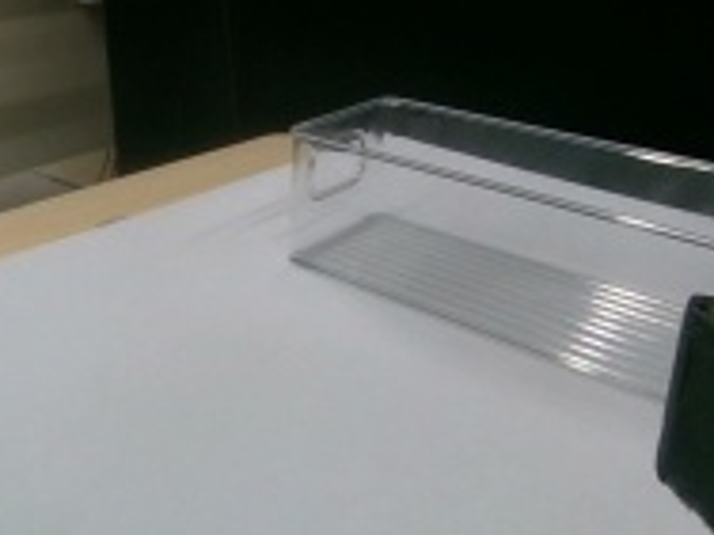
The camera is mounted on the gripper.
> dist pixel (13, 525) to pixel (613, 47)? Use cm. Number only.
92
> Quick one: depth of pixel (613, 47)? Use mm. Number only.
1010
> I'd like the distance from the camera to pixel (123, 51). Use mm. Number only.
1381
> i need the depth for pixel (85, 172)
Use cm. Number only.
183
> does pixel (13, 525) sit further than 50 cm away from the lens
no
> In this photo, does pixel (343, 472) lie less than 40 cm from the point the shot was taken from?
yes
